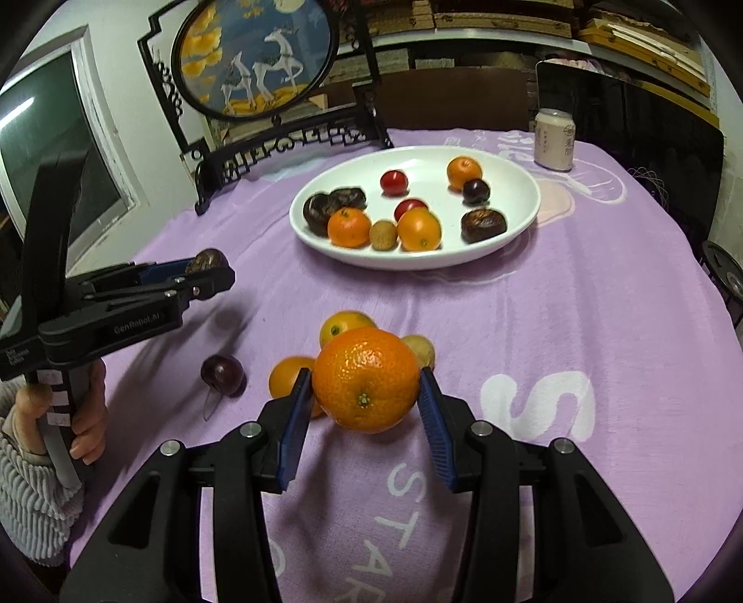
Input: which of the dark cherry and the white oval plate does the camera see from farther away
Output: It would be the white oval plate.
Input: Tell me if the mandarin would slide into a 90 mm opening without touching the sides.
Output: yes
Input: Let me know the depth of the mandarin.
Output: Approximately 100 mm.
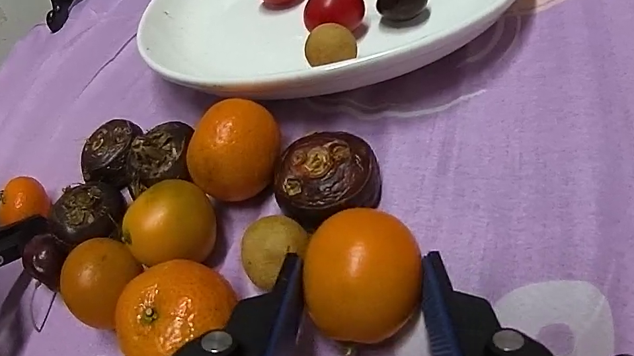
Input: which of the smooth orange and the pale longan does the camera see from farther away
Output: It would be the pale longan.
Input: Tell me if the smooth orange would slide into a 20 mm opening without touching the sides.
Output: no
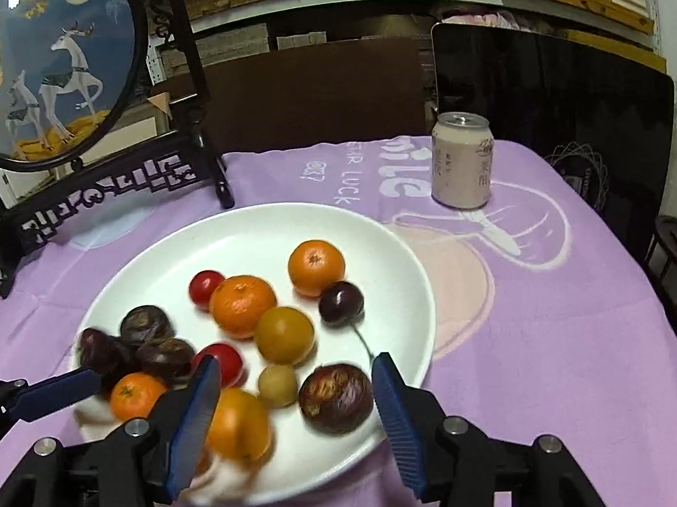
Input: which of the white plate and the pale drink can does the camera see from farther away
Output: It would be the pale drink can.
